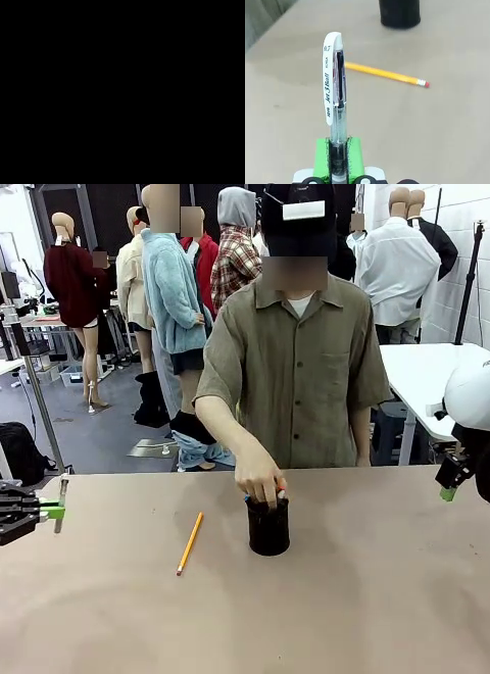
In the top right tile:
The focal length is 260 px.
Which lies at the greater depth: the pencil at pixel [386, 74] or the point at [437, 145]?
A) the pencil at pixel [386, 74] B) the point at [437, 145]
A
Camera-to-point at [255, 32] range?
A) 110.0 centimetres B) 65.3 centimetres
B
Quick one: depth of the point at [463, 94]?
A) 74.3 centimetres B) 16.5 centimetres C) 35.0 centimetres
C
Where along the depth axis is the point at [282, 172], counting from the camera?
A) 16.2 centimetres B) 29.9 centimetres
B
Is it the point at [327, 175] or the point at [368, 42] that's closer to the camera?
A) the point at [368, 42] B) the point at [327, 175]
B
